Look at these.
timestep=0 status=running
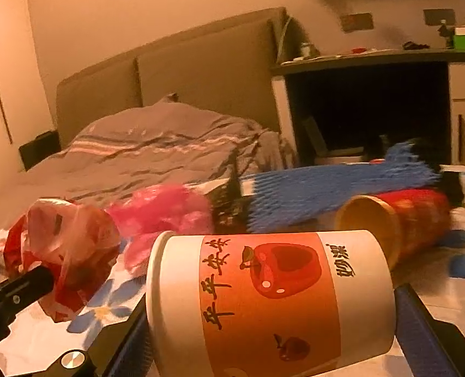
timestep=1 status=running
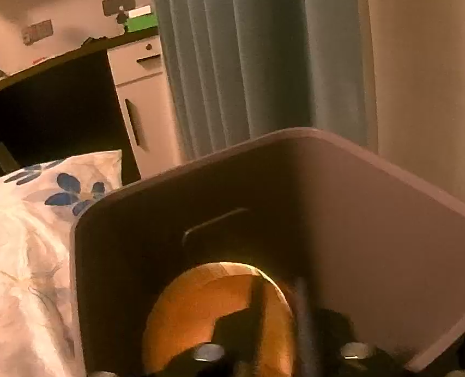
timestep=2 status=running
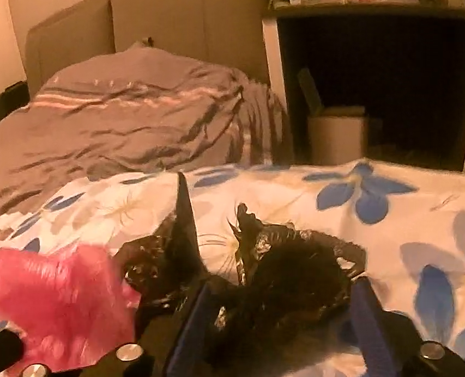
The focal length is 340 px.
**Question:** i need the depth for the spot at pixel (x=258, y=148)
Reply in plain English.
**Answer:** The spot at pixel (x=258, y=148) appears at a camera distance of 1061mm.

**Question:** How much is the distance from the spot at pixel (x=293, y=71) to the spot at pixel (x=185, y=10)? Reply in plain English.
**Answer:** Measured point to point, the spot at pixel (x=293, y=71) and the spot at pixel (x=185, y=10) are 623mm apart.

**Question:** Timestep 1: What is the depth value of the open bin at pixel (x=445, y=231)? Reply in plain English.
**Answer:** The estimated depth of the open bin at pixel (x=445, y=231) from the camera is 181mm.

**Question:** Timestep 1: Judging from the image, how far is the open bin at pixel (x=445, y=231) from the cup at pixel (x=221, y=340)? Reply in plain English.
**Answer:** As the crow flies, the open bin at pixel (x=445, y=231) to the cup at pixel (x=221, y=340) is 168mm.

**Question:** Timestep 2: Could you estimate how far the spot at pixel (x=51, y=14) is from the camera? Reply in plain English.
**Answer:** Looking through the camera, the spot at pixel (x=51, y=14) is about 1914mm away.

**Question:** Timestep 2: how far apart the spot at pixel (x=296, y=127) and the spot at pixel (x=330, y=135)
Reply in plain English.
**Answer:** As the crow flies, the spot at pixel (x=296, y=127) to the spot at pixel (x=330, y=135) is 163mm.

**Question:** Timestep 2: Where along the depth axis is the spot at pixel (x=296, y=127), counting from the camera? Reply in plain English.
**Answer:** Seen from the camera, the spot at pixel (x=296, y=127) lies at a depth of 1264mm.

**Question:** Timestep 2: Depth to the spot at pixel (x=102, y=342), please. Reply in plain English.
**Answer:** The distance between the lens and the spot at pixel (x=102, y=342) is 141mm.

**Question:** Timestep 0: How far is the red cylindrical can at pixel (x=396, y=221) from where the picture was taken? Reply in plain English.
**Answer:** The red cylindrical can at pixel (x=396, y=221) sits 209mm from the camera.

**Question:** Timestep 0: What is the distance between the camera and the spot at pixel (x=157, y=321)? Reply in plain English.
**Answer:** Along the camera's viewing axis, the spot at pixel (x=157, y=321) is 95mm out.

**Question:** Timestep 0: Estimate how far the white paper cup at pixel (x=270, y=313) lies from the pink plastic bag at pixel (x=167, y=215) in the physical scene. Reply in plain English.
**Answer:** The actual distance between the pink plastic bag at pixel (x=167, y=215) and the white paper cup at pixel (x=270, y=313) is close to 255mm.

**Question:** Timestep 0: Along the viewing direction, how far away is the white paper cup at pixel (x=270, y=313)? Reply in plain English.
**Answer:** In camera coordinates, the white paper cup at pixel (x=270, y=313) has a depth of 96mm.

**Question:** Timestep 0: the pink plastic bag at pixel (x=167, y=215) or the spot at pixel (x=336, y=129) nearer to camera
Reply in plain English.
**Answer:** Depth-wise, of the pink plastic bag at pixel (x=167, y=215) and the spot at pixel (x=336, y=129), the nearer is the pink plastic bag at pixel (x=167, y=215).

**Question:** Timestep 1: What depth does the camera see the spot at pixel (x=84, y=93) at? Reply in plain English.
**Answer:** The spot at pixel (x=84, y=93) is at a depth of 1286mm.

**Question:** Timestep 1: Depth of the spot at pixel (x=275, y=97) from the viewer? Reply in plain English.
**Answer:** The camera's distance to the spot at pixel (x=275, y=97) comes out to 561mm.

